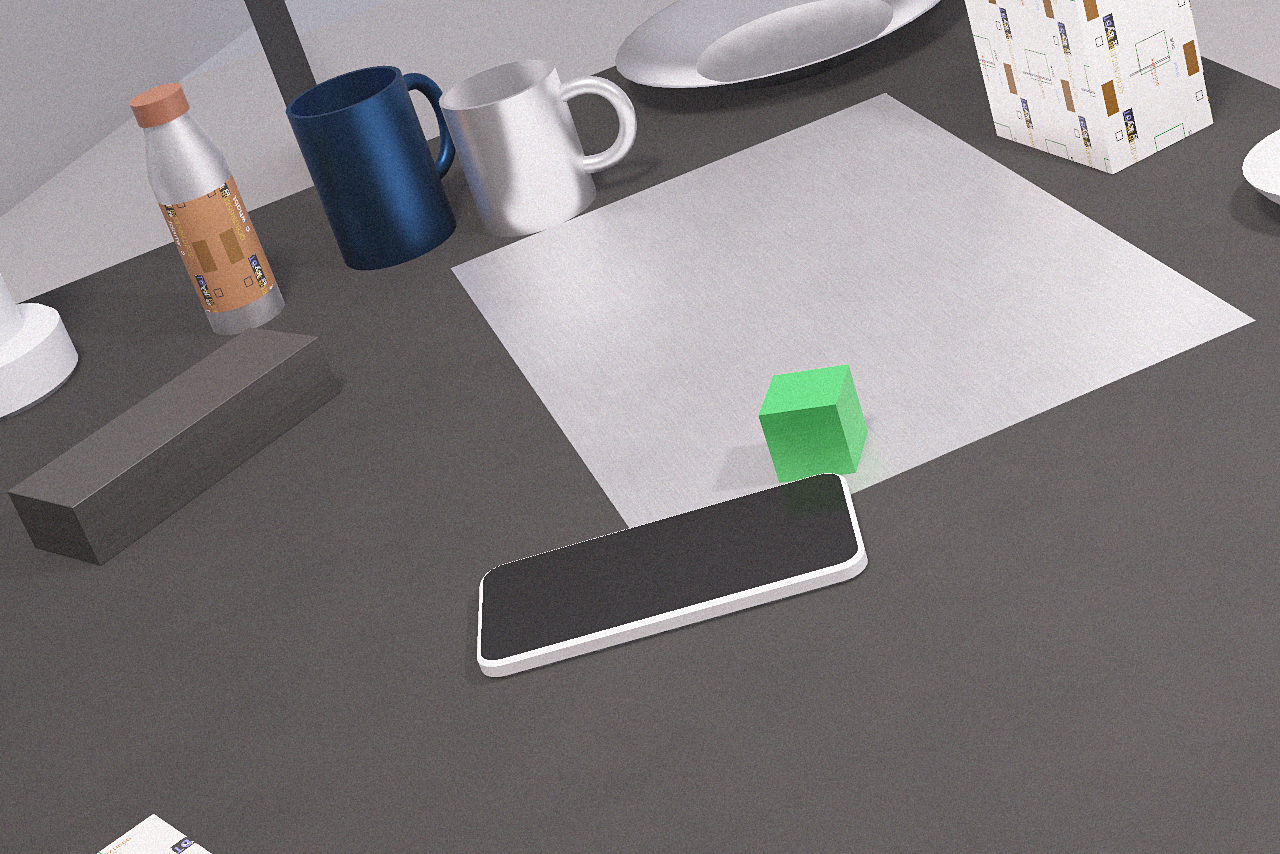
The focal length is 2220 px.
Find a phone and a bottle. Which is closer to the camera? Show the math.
Phone: at (668, 574), depth ~ 88.0 cm
Bottle: at (205, 214), depth ~ 123.5 cm
Depths: 88.0 < 123.5
Closer to the camera: phone
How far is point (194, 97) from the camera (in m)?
5.270
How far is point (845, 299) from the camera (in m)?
1.070
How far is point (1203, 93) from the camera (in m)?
1.111
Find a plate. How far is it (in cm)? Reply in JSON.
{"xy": [757, 40], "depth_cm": 143.4}
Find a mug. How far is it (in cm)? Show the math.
Pixel: (529, 143)
Edge pixels: (463, 168), (632, 106)
Apparent span = sqrt((632 - 463)**2 + (168 - 106)**2) = 180 px
Physical span ~ 10.2 cm
Depth = focal length * physical span / apparent span = 2220 * 10.2 / 180 = 125.8 cm
